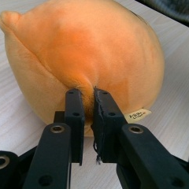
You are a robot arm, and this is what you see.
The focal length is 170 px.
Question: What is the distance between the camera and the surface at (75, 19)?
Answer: approximately 3.8 inches

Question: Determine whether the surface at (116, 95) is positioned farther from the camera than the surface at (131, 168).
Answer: yes

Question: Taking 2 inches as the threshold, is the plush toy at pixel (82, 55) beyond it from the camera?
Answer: yes

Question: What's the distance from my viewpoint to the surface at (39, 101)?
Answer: approximately 4.1 inches

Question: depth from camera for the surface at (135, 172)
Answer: approximately 2.7 inches

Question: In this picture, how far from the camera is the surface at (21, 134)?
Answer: approximately 6.3 inches

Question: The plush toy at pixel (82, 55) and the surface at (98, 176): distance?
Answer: approximately 4.5 inches

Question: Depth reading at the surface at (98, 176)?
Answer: approximately 6.1 inches

